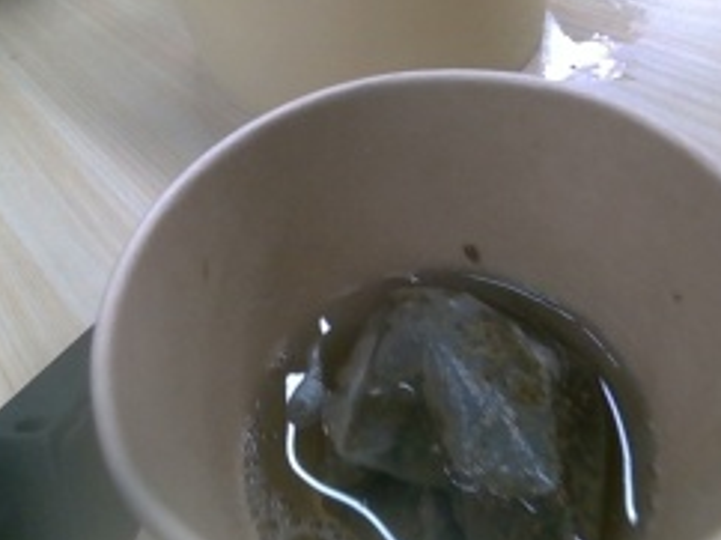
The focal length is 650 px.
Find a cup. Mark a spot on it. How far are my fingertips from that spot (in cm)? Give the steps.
Where the fingertips would meet: pixel (416, 344), depth: about 11.2 cm
Cup: pixel (317, 13), depth: about 18.6 cm
Forward = object depth - fingertip depth = 18.6 - 11.2 = 7.4 cm
Right of the fingertips: about -2.2 cm
Down from the fingertips: about -9.0 cm
Straight-line distance = sqrt(forward^2 + right^2 + down^2) = sqrt(7.4^2 + (-2.2)^2 + (-9.0)^2) = 11.9 cm
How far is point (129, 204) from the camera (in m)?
0.209
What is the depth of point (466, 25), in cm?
19.8
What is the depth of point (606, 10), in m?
0.247
